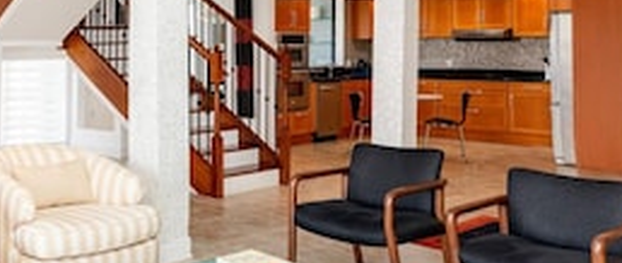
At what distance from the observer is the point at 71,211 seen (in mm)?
4122

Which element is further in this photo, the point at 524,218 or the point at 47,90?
the point at 47,90

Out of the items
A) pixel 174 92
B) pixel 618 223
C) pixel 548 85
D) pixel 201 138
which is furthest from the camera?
pixel 548 85

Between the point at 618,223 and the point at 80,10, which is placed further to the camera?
the point at 80,10

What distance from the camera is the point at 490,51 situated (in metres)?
12.0

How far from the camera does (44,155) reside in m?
4.36

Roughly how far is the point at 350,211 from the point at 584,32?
494cm

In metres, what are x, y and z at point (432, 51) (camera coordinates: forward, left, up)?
(12.67, -1.95, 1.27)

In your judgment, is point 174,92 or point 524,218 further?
point 174,92

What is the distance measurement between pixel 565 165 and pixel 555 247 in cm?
567

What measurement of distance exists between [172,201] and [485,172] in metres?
4.62

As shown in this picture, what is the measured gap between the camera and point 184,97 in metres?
4.92

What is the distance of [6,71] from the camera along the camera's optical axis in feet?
28.1

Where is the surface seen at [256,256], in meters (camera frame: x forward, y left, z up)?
(3.37, 0.24, -0.54)

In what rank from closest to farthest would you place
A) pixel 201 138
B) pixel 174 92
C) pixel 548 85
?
pixel 174 92 < pixel 201 138 < pixel 548 85

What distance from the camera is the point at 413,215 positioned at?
14.2ft

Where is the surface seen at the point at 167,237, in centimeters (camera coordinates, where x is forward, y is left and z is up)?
(488, 90, -66)

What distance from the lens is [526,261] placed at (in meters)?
3.37

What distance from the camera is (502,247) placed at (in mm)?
3575

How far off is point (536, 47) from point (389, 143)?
18.5 ft

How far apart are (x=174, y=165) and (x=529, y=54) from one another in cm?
794

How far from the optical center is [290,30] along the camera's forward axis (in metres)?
10.9

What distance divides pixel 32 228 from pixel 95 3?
4526 millimetres
